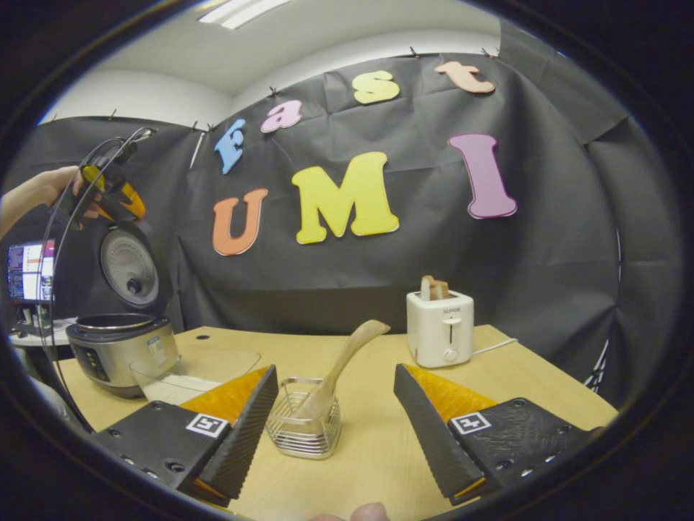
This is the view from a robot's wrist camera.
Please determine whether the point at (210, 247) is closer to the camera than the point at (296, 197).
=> No.
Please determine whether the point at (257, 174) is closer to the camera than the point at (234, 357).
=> No.
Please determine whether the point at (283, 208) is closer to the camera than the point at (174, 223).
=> Yes.
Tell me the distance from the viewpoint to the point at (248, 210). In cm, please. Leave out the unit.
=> 90.3
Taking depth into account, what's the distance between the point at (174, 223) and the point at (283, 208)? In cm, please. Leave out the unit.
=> 70.9
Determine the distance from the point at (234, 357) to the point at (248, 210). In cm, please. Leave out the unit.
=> 66.5
